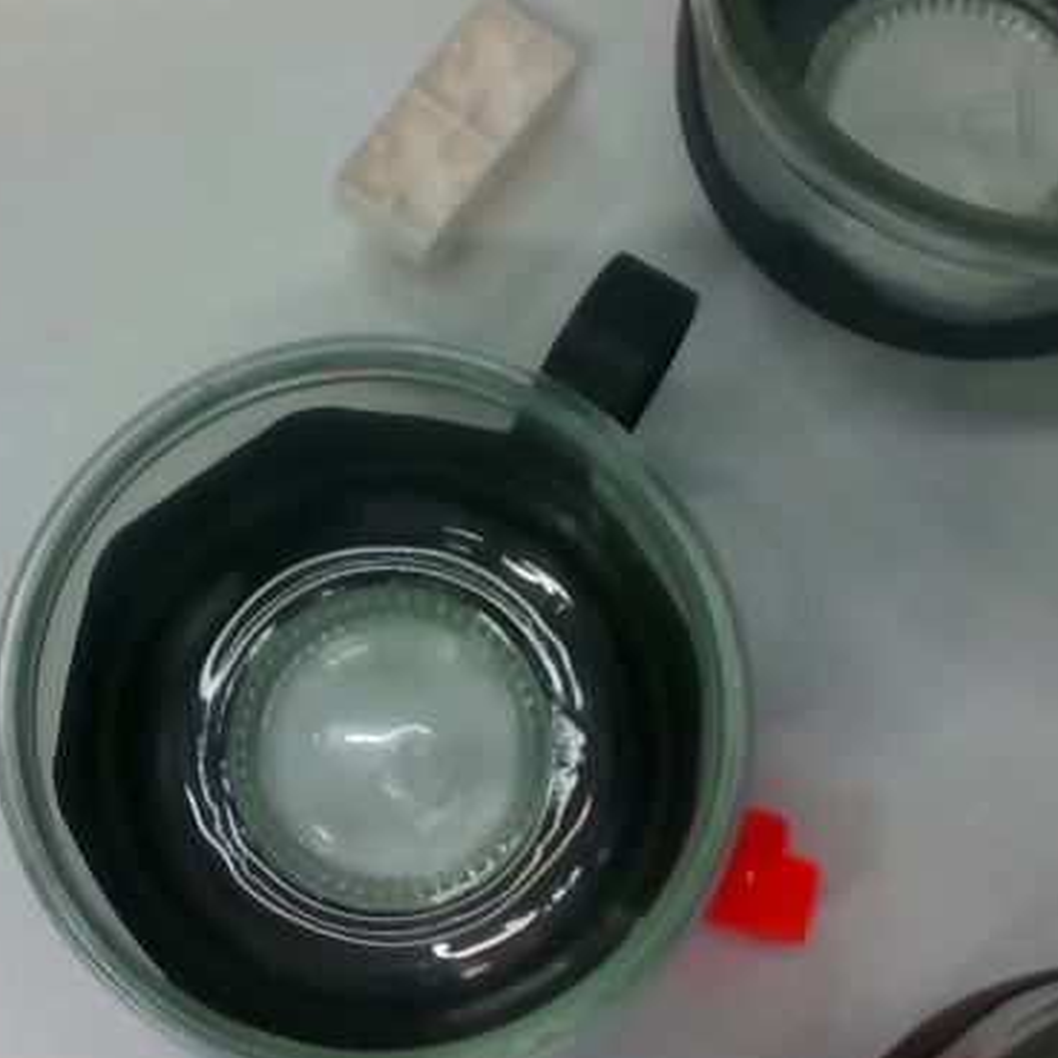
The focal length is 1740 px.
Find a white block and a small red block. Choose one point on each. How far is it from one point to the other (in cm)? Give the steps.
White block: pixel (452, 127), depth: about 22.9 cm
Small red block: pixel (766, 881), depth: about 20.6 cm
Offset across the image: about 10.1 cm
Depth offset = 22.9 - 20.6 = 2.3 cm
Total distance = sqrt(offset across the image^2 + depth offset^2) = sqrt(10.1^2 + 2.3^2) = 10.4 cm
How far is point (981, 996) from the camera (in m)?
0.209
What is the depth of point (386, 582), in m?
0.213
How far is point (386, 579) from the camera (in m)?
0.212
